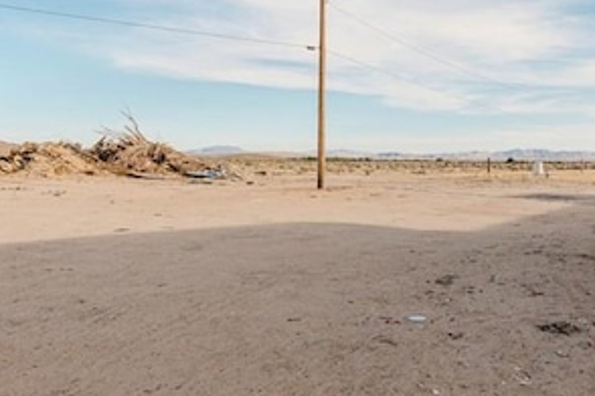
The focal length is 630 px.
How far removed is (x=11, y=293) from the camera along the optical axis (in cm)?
700

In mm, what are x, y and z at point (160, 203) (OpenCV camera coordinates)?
(-3694, 97, 17661)

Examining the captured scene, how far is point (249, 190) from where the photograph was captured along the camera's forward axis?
74.0 ft

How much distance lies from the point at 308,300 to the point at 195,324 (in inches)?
51.4

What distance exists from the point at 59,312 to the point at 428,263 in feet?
15.4

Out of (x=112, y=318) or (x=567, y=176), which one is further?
(x=567, y=176)

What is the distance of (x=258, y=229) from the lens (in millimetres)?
12277

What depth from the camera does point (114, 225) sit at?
41.4ft

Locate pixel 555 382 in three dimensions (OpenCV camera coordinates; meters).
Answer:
(1.77, 1.26, 4.34)

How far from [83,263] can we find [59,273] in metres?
0.63

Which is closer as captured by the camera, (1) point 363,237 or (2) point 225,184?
(1) point 363,237

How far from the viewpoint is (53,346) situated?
17.3ft

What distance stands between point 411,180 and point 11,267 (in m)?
26.9

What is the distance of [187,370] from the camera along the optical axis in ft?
15.4

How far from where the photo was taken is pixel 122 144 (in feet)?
96.6

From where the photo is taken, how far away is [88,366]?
4.81 m

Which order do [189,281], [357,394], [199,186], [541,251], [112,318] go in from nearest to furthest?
[357,394], [112,318], [189,281], [541,251], [199,186]

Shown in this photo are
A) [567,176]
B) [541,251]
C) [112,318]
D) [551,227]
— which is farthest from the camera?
[567,176]

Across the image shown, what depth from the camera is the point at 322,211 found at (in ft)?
52.6

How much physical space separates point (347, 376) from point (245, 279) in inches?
129

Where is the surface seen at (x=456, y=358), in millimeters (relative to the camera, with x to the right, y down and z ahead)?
(1210, 1205, 4835)

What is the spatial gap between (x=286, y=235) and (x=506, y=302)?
5415mm
